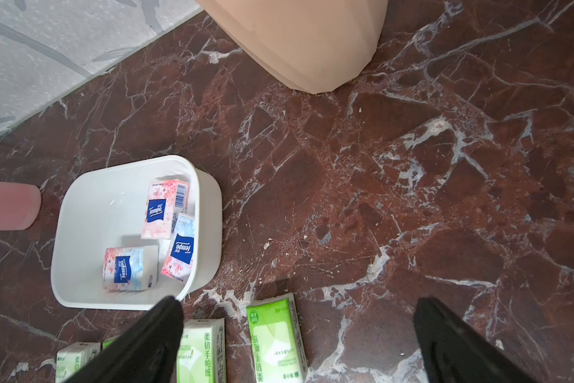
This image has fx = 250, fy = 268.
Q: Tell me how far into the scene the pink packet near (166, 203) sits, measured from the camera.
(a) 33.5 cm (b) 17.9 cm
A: (a)
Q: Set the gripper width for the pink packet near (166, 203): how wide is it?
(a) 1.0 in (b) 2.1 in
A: (b)
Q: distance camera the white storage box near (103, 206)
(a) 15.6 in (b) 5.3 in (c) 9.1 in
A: (a)
